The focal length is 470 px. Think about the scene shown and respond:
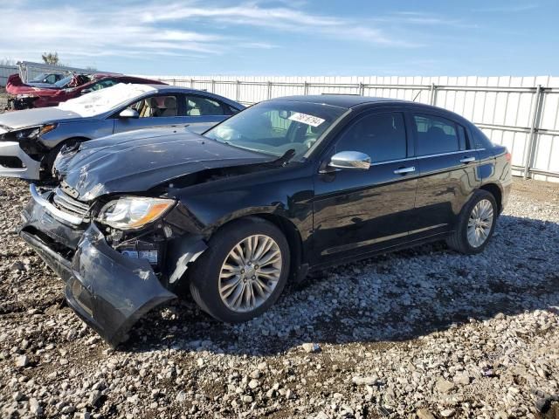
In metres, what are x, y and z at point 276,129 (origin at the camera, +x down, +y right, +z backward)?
(-0.75, -0.03, -4.41)

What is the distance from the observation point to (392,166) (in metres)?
4.45

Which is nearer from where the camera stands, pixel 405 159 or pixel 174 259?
pixel 174 259

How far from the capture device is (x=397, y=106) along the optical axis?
15.5 ft

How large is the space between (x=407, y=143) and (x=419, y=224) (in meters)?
0.84

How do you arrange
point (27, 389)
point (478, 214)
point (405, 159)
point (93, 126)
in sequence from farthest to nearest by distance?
point (93, 126)
point (478, 214)
point (405, 159)
point (27, 389)

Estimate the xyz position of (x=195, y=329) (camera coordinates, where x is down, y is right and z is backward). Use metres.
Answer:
(0.89, -0.62, -3.45)

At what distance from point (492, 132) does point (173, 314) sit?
11415 mm

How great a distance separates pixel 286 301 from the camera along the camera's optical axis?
400cm

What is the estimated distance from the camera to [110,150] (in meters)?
3.90

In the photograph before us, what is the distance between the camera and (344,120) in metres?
4.19

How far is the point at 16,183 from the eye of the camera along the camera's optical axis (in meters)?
7.52

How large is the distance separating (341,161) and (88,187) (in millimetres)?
1935

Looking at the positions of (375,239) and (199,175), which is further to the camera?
(375,239)

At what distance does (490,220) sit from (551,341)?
85.2 inches

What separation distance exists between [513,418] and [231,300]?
197cm

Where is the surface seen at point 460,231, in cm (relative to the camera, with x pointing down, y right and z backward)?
(25, 206, -530)

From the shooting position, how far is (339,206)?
3.98 m

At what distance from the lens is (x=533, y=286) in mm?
4895

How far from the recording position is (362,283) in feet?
14.8

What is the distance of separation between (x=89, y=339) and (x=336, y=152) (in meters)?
2.42

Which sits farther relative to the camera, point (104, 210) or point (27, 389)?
point (104, 210)

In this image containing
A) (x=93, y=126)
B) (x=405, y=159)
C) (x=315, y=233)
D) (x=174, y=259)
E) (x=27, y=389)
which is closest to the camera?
(x=27, y=389)
